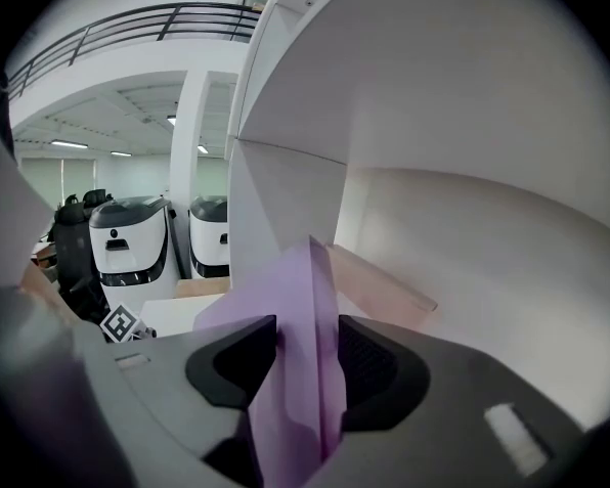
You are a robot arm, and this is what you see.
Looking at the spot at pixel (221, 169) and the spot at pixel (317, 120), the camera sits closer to the spot at pixel (317, 120).
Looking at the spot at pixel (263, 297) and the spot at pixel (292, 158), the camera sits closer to the spot at pixel (263, 297).
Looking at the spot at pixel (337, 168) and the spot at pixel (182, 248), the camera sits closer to the spot at pixel (337, 168).
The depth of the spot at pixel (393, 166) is 8.7 inches.
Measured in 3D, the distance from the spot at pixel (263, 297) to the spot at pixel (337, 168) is 10.7 inches.
